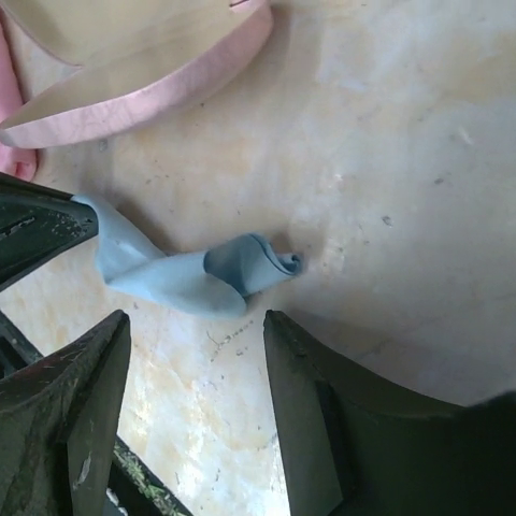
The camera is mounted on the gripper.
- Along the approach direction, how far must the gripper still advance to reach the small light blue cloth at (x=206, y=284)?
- 14 mm.
